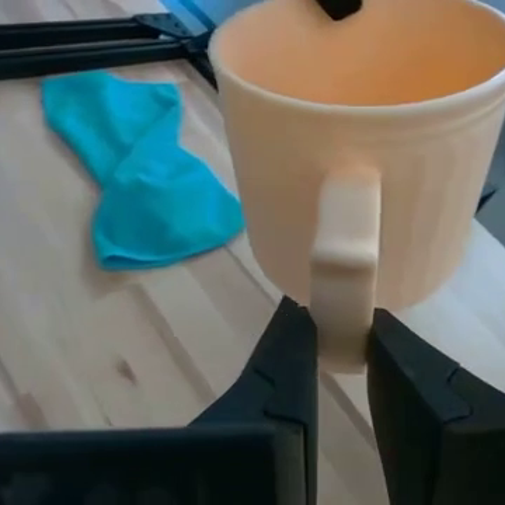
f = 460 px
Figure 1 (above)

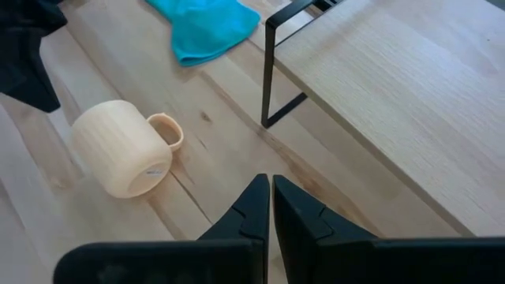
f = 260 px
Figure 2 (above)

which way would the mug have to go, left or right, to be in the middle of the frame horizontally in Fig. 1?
left
